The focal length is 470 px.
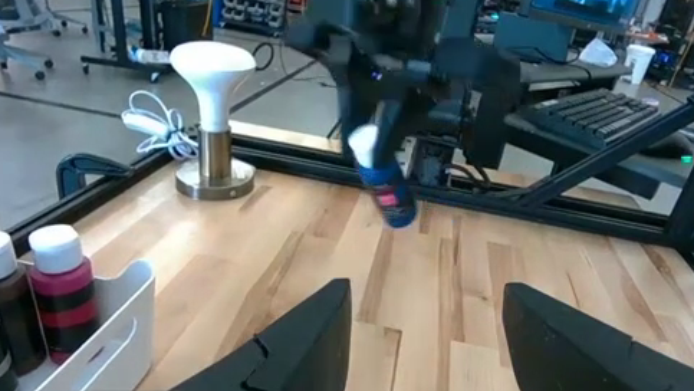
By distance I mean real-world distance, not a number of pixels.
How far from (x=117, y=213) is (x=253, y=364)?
1.749 ft

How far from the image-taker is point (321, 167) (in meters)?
0.680

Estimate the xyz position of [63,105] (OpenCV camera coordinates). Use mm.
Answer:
(-1841, -582, 3220)

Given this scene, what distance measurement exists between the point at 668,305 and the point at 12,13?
428.2 centimetres

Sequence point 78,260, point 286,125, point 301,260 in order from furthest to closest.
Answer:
point 286,125, point 301,260, point 78,260

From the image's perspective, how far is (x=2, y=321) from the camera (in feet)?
0.984

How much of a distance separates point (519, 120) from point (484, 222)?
0.365 metres

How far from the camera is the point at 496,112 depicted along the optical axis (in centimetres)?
91.7

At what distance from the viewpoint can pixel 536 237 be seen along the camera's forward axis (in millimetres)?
595

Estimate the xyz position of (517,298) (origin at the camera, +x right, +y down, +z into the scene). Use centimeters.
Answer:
(3.6, 2.2, 9.4)

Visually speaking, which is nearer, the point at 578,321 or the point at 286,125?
the point at 578,321

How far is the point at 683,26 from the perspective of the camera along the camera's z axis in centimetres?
418.4

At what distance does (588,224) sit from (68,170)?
671 millimetres

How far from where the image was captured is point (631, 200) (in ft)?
2.412

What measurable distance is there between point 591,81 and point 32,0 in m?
4.002

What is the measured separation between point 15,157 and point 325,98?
2247 millimetres

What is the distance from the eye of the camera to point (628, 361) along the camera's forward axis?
6.3cm

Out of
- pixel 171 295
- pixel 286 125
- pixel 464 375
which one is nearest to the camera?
pixel 464 375

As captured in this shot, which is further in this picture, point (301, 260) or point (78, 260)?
point (301, 260)

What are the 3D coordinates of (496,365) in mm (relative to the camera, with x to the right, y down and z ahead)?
(128, 145, 381)

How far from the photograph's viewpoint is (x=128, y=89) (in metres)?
3.647

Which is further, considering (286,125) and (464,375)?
(286,125)

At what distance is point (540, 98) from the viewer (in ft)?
3.067
